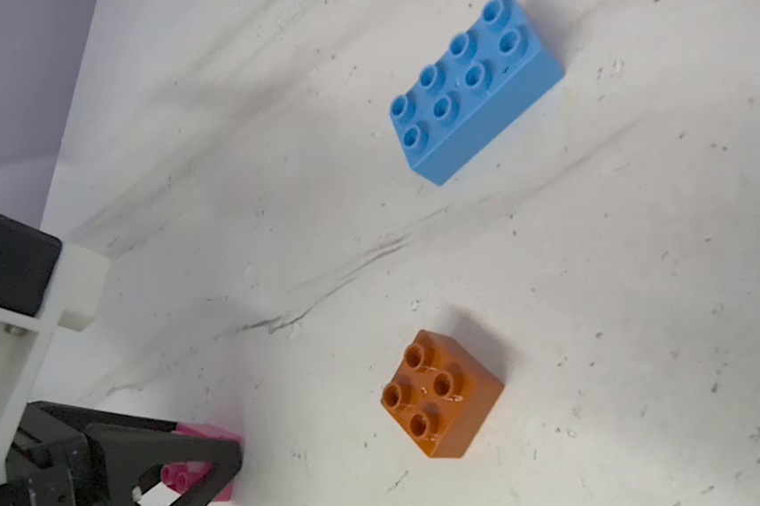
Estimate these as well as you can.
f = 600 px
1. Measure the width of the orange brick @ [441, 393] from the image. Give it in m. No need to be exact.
0.04m
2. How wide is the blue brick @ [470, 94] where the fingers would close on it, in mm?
36mm
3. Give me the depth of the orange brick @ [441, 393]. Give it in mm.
208mm
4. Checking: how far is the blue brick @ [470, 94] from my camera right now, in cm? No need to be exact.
22cm
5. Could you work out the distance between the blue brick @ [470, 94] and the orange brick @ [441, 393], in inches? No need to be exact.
4in
